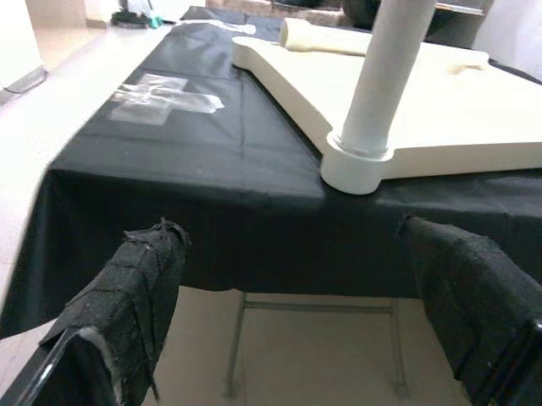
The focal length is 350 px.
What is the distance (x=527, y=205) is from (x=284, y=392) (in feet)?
2.255

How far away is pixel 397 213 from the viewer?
0.938ft

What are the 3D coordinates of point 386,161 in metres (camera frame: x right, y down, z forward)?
(0.091, -0.032, 0.277)

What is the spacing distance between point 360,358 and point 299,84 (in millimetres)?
757

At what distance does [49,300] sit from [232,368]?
62.4cm

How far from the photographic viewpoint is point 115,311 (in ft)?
0.208

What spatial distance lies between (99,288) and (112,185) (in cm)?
21.7

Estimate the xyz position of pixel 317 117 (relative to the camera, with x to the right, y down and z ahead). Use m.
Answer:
(0.042, -0.081, 0.332)

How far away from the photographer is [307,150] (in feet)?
1.118

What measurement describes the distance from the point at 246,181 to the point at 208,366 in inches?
27.02

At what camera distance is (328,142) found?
28.7 centimetres

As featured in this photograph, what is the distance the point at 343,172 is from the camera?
0.282 meters

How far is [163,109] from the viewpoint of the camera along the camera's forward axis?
1.181 feet

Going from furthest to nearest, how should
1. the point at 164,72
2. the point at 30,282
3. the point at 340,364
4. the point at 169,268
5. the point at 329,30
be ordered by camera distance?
the point at 340,364
the point at 329,30
the point at 164,72
the point at 30,282
the point at 169,268

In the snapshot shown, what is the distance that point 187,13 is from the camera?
785 mm

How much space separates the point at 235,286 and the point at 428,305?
24.4 cm

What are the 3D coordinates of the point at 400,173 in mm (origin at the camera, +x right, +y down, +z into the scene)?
(115, -26, 311)

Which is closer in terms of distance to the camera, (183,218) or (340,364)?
(183,218)

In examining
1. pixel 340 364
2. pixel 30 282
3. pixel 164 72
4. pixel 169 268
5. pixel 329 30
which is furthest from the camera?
pixel 340 364

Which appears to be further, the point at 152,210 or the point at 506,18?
the point at 506,18

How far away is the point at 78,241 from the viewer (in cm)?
28.0

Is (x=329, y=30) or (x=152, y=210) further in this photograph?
(x=329, y=30)

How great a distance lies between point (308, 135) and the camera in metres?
0.349
